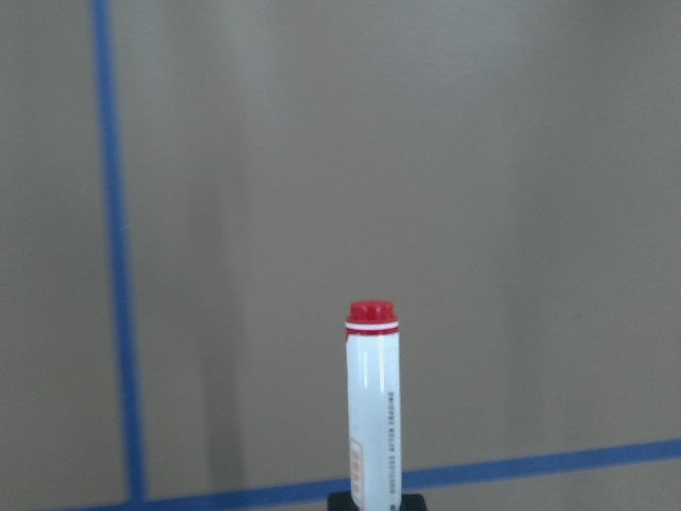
Measured from the camera, pixel x=475, y=231 is 27.7 cm away.
Going straight from pixel x=654, y=224 to pixel x=177, y=495 covers 30.2 cm.
The camera is separated from pixel x=116, y=310 by 26.3 cm.
Pixel x=533, y=185 is at a depth of 28.2 cm.
